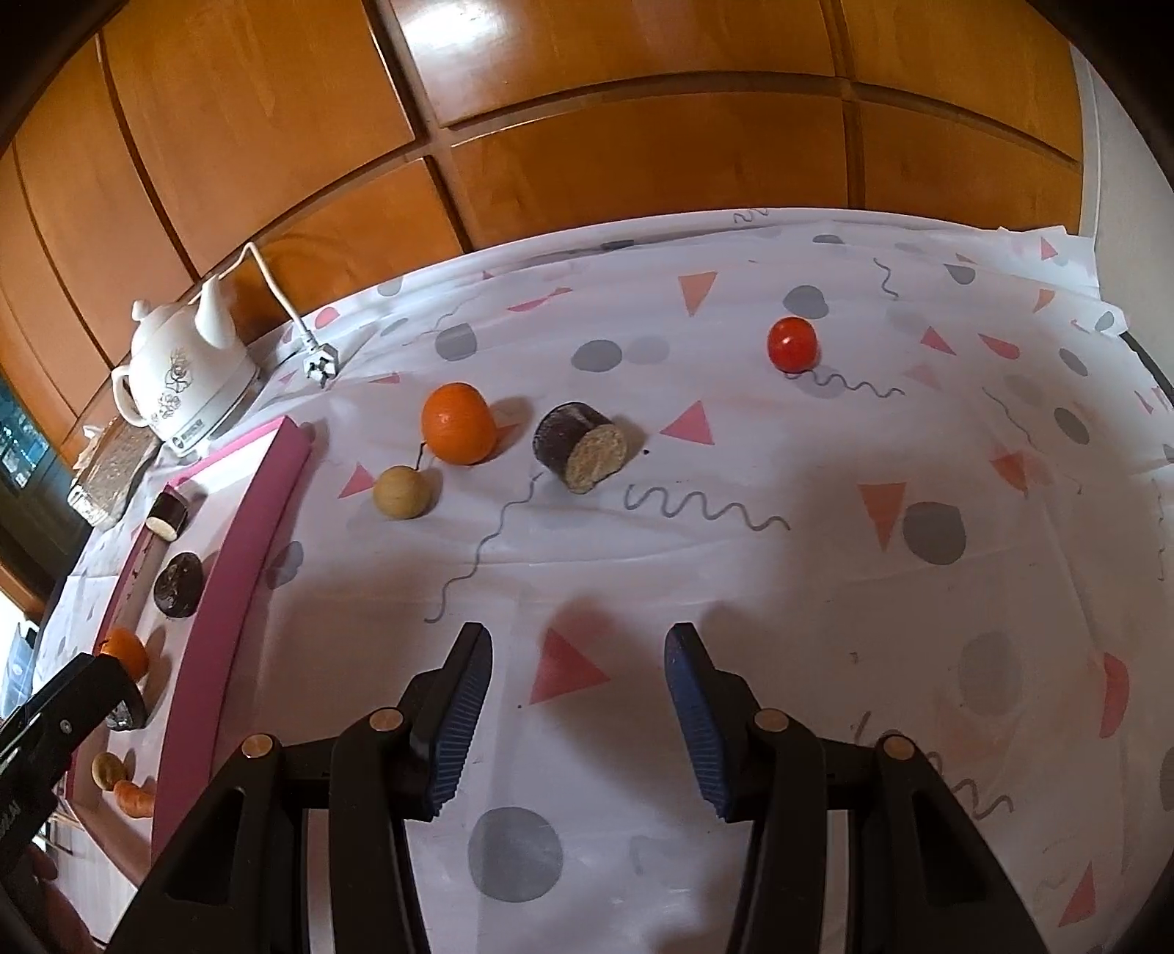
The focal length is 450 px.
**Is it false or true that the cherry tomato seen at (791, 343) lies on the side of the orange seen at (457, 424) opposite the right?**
False.

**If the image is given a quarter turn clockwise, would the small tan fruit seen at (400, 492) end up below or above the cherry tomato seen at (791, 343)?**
Above.

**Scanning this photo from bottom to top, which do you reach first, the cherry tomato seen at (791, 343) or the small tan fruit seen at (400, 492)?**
The small tan fruit.

